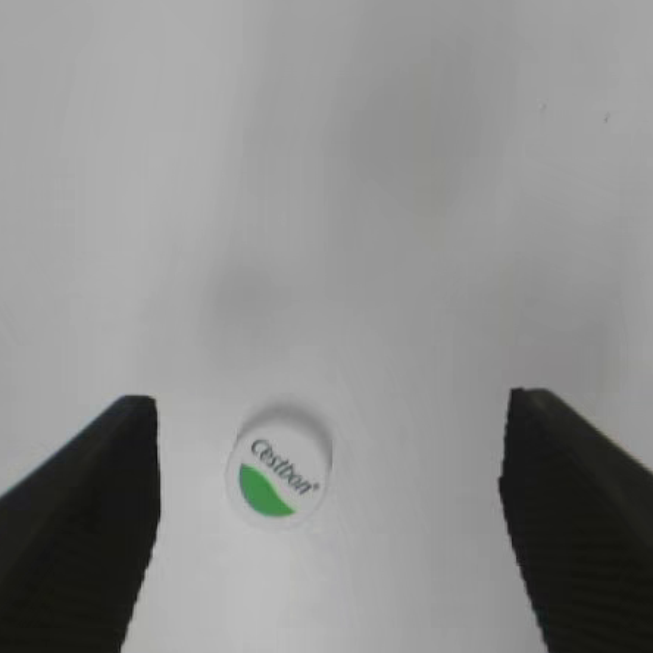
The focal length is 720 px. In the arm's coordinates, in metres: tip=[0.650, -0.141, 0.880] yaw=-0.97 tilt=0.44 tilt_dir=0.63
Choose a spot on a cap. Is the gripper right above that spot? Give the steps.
Cap: at (325, 477)
Where the gripper would land: (331, 382)
Gap right in the picture ≈ -0.002 m
Gap up in the picture ≈ -0.028 m
Picture right, in the arm's axes = (cos(yaw), sin(yaw)) = (cos(-0.97), sin(-0.97)) = (0.565, -0.825)
Picture up, in the arm's axes = (-sin(yaw), cos(yaw)) = (0.825, 0.565)
Move = gap right × picture right + gap up × picture up = -0.002 × (0.565, -0.825) + (-0.028) × (0.825, 0.565) = (-0.024, -0.014) m
Target = tip + move = (0.650, -0.141) + (-0.024, -0.014) = (0.626, -0.155) m
Length of the move = √((-0.024)² + (-0.014)²) = 0.028 m
Lined up (within 0.02 m)? 0.028 ≥ 0.02, so no
